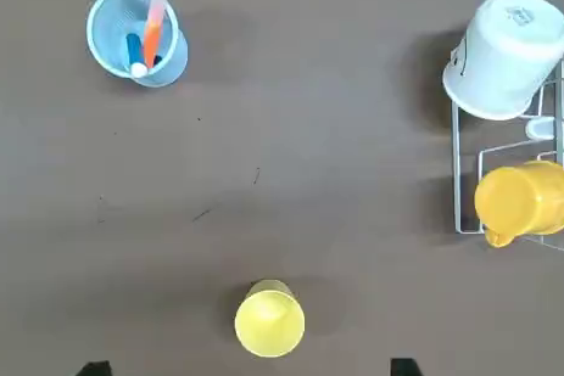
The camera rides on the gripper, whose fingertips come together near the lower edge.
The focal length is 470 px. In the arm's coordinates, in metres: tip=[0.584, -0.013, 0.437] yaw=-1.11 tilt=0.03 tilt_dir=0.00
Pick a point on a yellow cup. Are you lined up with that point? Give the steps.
Yellow cup: pixel (268, 319)
Spot straight below the gripper: (271, 210)
Offset right in the image ≈ -0.004 m
Offset up in the image ≈ -0.122 m
Image right, in the arm's axes = (cos(yaw), sin(yaw)) = (cos(-1.11), sin(-1.11)) = (0.445, -0.896)
Image up, in the arm's axes = (-sin(yaw), cos(yaw)) = (0.896, 0.445)
Move = offset right × image right + offset up × image up = -0.004 × (0.445, -0.896) + (-0.122) × (0.896, 0.445) = (-0.111, -0.051) m
Target = tip + move = (0.584, -0.013) + (-0.111, -0.051) = (0.473, -0.064) m
Length of the move = √((-0.111)² + (-0.051)²) = 0.122 m
Lined up (within 0.02 m)? 0.122 ≥ 0.02, so no
